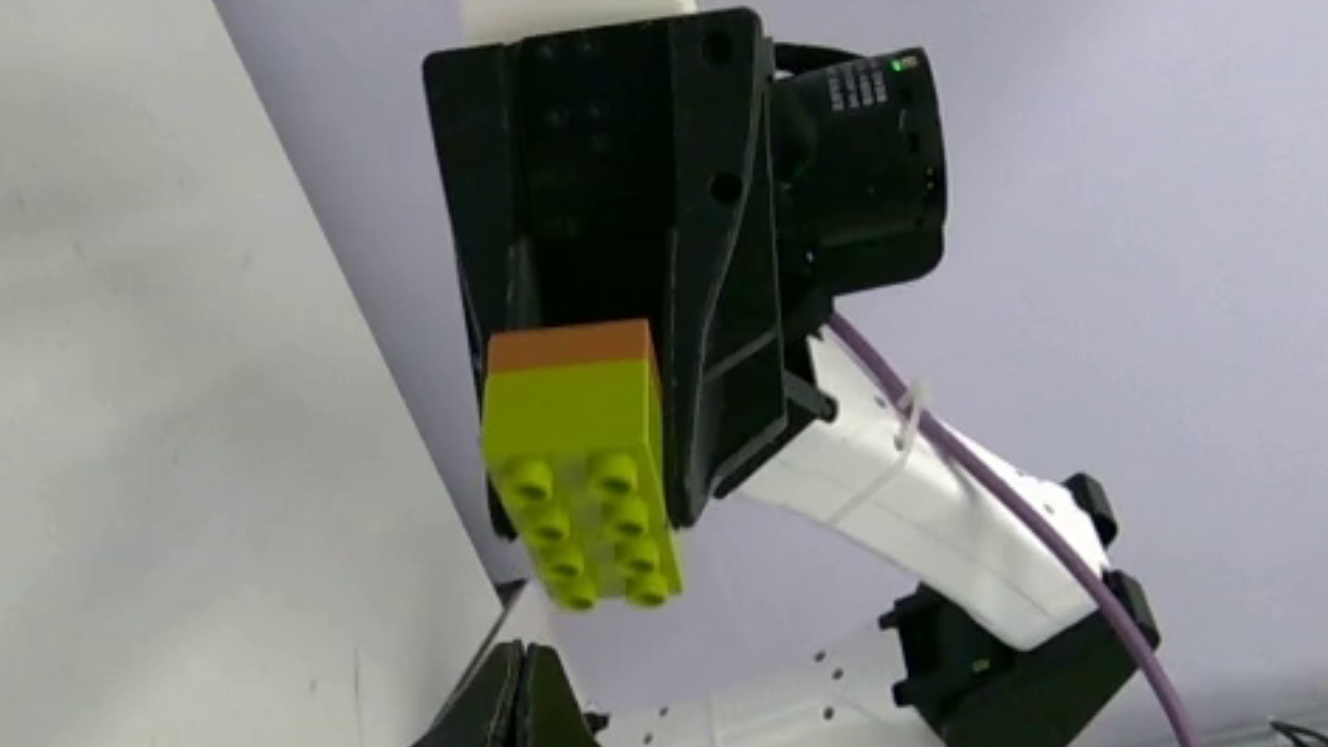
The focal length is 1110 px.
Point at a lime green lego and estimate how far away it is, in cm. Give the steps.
Position in the image: (573, 435)
Opposite edges: (503, 498), (659, 479)
Size in pixels = sqrt((659 - 503)**2 + (498 - 479)**2) = 157 px
Physical size ~ 3.0 cm
Depth = focal length * physical size / size in pixels = 1110 * 3.0 / 157 = 21.2 cm
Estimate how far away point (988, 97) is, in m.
0.729
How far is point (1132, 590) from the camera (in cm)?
49.7
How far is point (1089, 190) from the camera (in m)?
0.740
